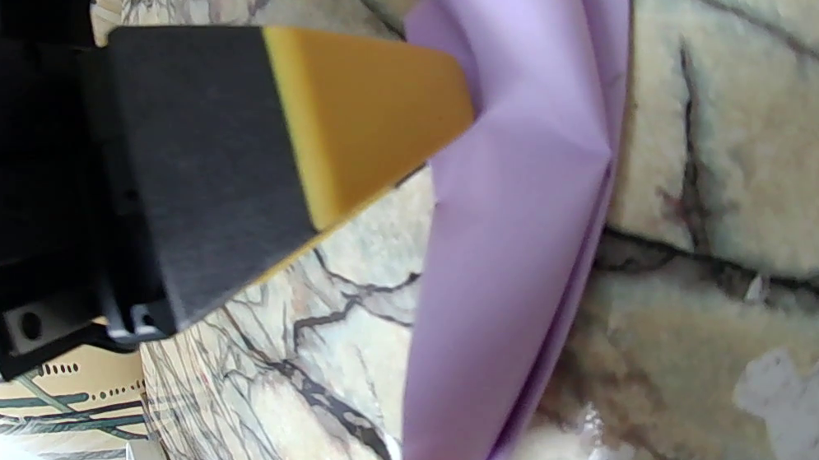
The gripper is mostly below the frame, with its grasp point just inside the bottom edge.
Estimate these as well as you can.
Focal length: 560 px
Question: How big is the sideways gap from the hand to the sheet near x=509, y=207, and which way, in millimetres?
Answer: right: 32 millimetres

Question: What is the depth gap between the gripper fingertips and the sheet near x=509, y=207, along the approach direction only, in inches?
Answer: 1.1 inches

